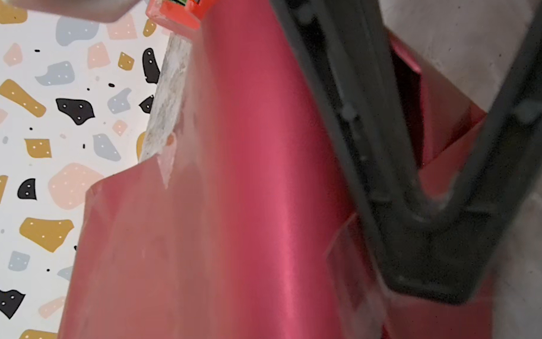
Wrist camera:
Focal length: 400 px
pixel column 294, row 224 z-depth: 0.07 m
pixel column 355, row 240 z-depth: 0.07 m
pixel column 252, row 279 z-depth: 0.07 m
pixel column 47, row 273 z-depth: 0.51 m
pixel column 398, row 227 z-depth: 0.07 m
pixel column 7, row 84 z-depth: 0.52 m
